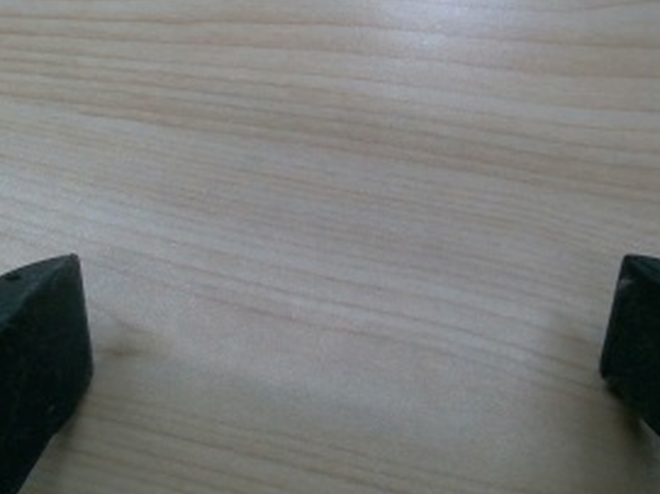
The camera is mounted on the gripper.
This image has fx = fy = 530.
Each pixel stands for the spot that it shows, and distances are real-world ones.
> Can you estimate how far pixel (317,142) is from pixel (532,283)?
0.054 m
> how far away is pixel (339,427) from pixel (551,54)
0.105 m
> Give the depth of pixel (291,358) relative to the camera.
0.099 m
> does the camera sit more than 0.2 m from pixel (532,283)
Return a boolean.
False
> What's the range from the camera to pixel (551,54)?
0.135 m
